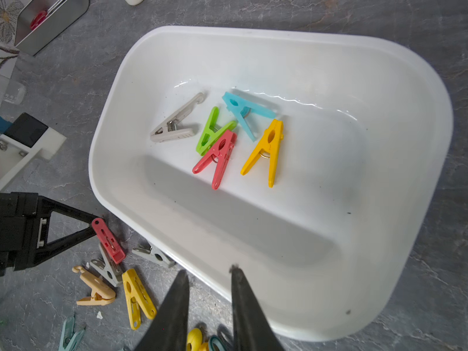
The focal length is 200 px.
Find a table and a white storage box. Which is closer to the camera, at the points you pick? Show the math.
Table: pixel (421, 18), depth ~ 15.3 cm
White storage box: pixel (133, 60), depth ~ 19.7 cm
Depths: 15.3 < 19.7
Closer: table
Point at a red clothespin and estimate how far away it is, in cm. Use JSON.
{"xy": [108, 242], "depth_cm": 24.1}
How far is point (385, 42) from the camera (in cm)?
10.6
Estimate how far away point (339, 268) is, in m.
0.145
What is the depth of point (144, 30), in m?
0.296
